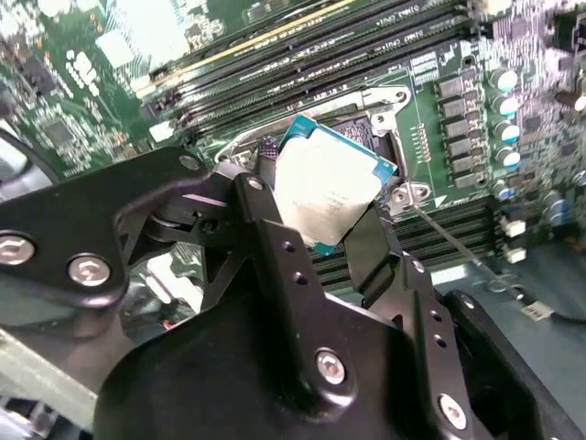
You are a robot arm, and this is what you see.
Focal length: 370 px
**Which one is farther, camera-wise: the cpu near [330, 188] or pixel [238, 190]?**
cpu near [330, 188]

